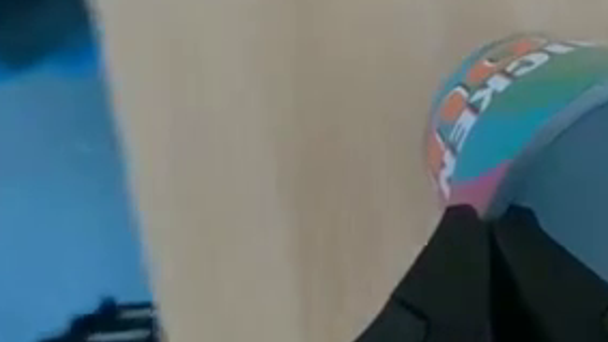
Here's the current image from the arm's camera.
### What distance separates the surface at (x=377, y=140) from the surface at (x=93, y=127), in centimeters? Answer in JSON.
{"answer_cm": 117.3}

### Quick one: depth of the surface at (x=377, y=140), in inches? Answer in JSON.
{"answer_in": 8.5}

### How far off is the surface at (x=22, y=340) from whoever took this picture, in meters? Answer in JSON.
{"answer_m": 1.469}

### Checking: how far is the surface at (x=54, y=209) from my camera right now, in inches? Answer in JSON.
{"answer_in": 54.4}

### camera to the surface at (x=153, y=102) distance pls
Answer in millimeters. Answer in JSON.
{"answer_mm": 233}

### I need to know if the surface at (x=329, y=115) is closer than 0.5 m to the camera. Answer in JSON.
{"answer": true}

